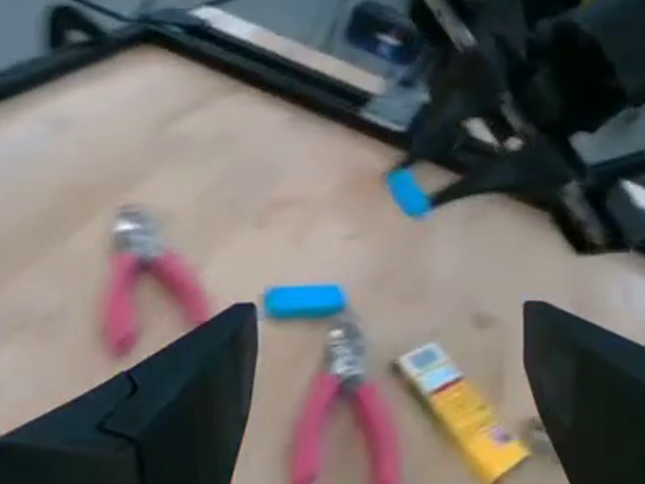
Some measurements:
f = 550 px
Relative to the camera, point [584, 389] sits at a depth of 3.3 in.
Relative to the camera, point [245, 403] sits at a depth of 3.9 in.
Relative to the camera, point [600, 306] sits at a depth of 19.6 in.
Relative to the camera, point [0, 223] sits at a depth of 15.3 in.
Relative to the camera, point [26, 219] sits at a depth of 15.7 in.
